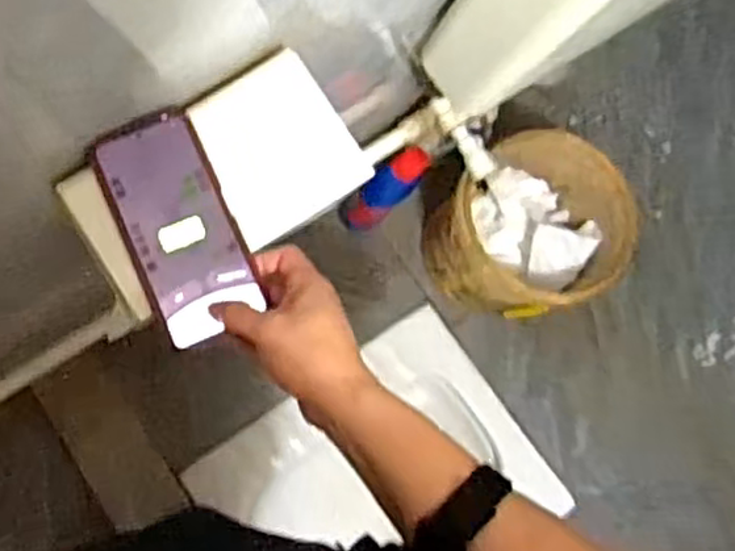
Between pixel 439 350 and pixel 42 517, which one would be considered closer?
pixel 42 517

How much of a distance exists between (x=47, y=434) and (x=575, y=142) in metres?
0.96

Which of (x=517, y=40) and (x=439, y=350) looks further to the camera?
(x=439, y=350)

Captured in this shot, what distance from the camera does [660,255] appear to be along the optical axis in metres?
1.68

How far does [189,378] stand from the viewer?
1.39 metres

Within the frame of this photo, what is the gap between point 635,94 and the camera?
5.450ft

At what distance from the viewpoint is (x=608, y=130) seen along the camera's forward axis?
1.72 meters

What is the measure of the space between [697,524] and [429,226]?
0.70 meters

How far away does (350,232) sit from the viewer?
1.46m

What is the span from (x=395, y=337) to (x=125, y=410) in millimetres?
487

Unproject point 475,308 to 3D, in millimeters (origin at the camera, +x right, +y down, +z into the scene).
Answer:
(171, 54, 1494)

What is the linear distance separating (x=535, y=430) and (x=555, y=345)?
0.494 feet

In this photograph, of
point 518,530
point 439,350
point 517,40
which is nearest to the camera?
point 518,530

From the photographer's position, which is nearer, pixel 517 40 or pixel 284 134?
pixel 284 134

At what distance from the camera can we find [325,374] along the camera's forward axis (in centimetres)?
50.5

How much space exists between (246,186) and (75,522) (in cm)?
99.7

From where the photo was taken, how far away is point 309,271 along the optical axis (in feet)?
1.81

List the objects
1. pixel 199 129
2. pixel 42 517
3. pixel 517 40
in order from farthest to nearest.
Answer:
pixel 42 517
pixel 517 40
pixel 199 129

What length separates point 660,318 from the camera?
65.68 inches

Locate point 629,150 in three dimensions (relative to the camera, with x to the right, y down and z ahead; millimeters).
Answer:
(470, -237, 1690)

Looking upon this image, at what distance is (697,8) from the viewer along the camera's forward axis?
1.77 m

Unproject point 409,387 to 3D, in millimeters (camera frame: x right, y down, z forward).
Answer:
(63, 194, 1518)

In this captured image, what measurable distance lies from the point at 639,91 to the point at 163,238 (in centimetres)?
129.8
